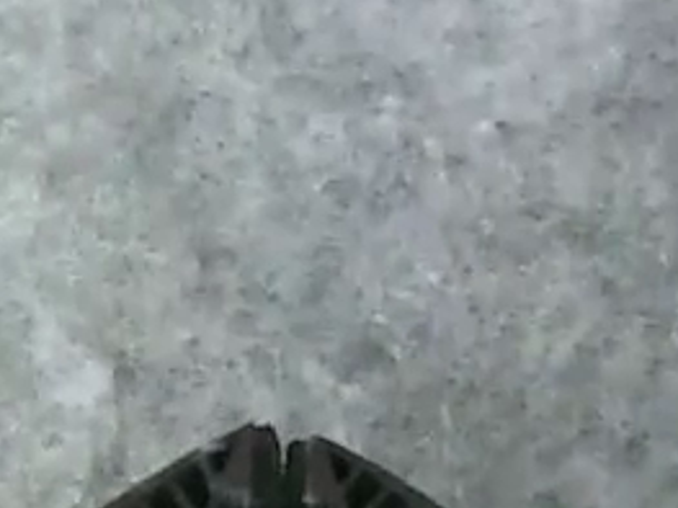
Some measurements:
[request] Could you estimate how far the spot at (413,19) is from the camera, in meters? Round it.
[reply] 0.14
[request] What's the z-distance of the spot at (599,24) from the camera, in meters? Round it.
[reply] 0.14
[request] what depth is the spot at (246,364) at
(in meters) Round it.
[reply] 0.14
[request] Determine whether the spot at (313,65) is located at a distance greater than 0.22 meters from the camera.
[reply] No.
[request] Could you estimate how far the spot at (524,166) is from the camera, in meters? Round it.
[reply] 0.14
